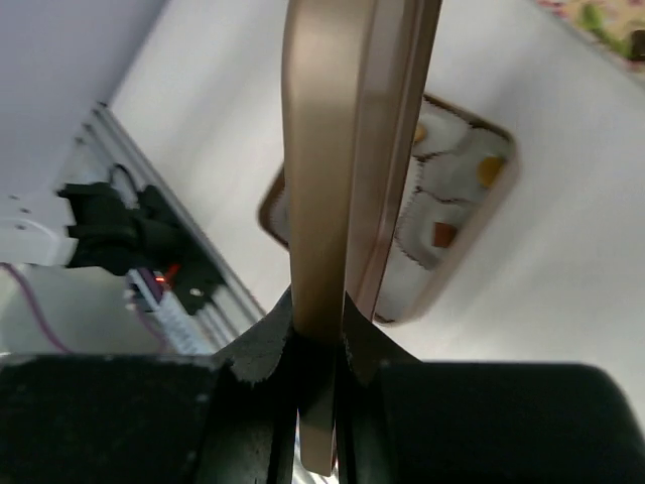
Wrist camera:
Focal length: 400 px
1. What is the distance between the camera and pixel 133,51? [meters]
0.639 m.
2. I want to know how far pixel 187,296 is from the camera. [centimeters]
49.7 cm.
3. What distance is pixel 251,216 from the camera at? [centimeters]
46.8 cm.
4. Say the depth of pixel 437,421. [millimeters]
31 mm.
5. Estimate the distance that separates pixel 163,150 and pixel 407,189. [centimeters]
37.1 cm.
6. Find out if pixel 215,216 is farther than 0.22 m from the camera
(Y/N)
Y.
